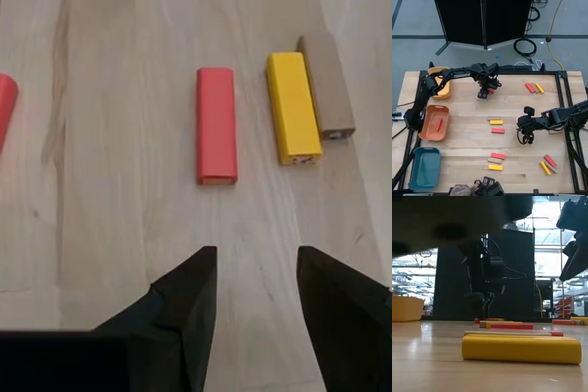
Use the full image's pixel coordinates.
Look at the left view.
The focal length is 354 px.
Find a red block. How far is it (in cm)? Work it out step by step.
Position in the image: (216, 109)
Edge pixels: (196, 126), (235, 126)
Size in the image = 235 - 196 = 39 px
Real size ≈ 2.4 cm
Distance = focal length * real size / size in the image = 354 * 2.4 / 39 = 21.8 cm
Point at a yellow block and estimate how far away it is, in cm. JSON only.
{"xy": [293, 108], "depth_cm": 22.3}
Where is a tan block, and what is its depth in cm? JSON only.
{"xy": [326, 85], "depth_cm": 23.1}
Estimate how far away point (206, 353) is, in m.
0.083
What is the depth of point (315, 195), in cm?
22.3
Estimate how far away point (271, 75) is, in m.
0.233
